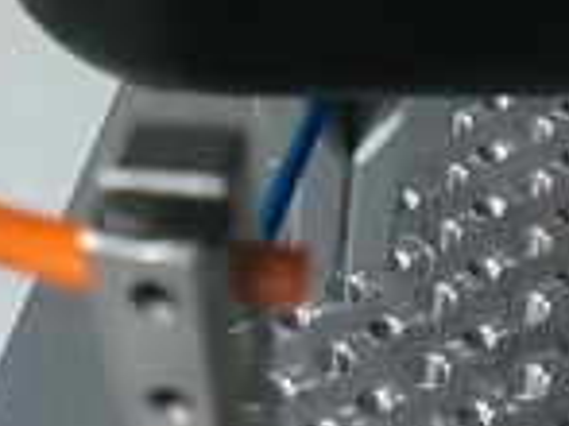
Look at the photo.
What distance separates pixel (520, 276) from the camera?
26.4 centimeters, roughly.
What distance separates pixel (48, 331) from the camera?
26.2 centimeters, roughly.
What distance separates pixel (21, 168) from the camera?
137.3 centimeters, roughly.
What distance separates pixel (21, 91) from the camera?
146.6 centimeters, roughly.
